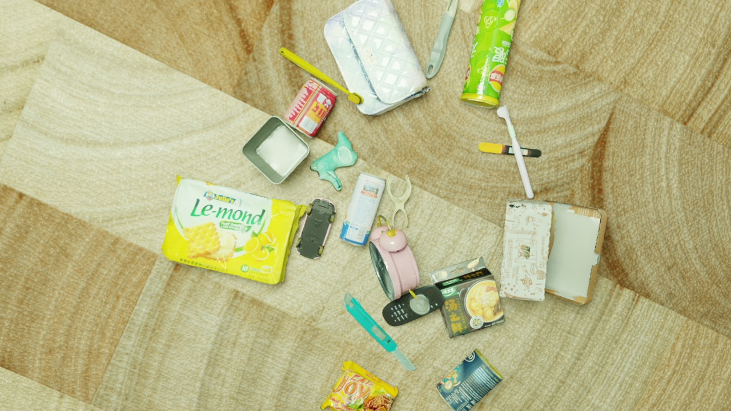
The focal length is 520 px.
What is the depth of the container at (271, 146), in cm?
93.8
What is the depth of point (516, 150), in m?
0.979
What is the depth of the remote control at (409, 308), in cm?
100.6
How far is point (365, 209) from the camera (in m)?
0.959
